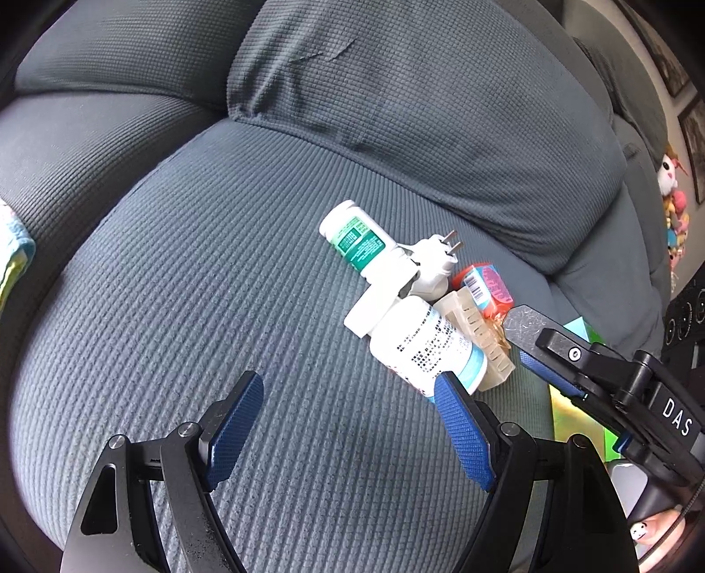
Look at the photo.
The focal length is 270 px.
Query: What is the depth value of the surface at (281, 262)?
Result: Around 0.199m.
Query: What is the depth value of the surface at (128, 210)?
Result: Around 0.165m.
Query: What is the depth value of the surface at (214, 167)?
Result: Around 0.226m.
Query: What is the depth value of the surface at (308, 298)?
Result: Around 0.193m.
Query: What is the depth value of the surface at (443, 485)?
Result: Around 0.159m.
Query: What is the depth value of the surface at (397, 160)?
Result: Around 0.326m.
